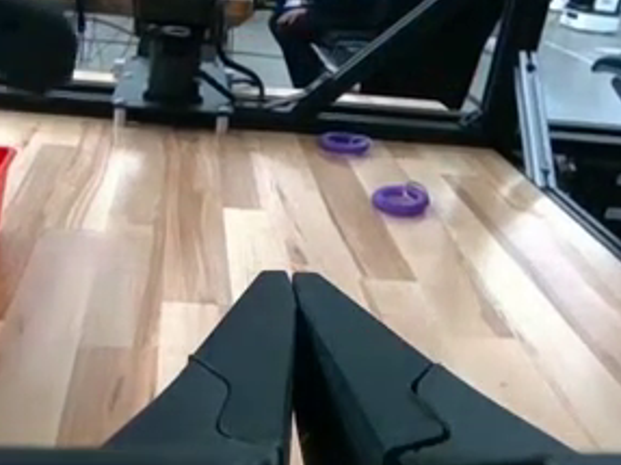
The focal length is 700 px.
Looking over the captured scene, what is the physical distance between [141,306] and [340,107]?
17.51 inches

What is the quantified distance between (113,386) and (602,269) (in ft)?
1.292

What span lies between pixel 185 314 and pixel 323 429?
34.8cm

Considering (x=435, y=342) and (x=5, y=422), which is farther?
(x=435, y=342)

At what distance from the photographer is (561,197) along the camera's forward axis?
2.264 ft

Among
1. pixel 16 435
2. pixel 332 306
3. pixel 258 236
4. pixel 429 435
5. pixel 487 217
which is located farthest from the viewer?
pixel 487 217

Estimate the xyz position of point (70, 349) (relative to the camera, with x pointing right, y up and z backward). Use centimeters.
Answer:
(-13.1, -6.3, -37.3)

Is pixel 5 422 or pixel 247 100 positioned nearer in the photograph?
pixel 5 422

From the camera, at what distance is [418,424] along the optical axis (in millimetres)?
65

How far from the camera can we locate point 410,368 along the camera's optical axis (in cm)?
7.6

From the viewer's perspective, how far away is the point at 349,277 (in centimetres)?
49.5

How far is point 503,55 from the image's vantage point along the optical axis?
0.781m

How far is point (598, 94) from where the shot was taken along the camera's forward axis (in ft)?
12.240

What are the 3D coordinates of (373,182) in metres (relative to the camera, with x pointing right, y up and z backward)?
(0.057, 0.047, -0.666)

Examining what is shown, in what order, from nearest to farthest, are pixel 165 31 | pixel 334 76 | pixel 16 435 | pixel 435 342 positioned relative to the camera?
pixel 16 435 < pixel 435 342 < pixel 165 31 < pixel 334 76

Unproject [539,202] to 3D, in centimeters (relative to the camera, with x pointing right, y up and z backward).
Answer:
(21.3, 3.0, -68.3)

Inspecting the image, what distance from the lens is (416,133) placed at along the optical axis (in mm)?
796

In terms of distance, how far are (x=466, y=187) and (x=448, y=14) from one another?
20.3cm

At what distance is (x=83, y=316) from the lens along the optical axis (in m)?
0.402

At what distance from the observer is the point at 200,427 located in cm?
6.1

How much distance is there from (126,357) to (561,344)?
10.61 inches
